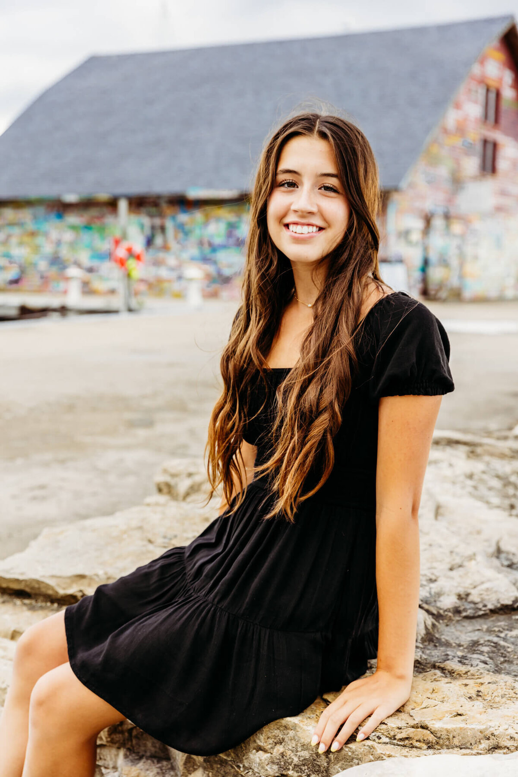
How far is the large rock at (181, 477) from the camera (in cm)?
318.9
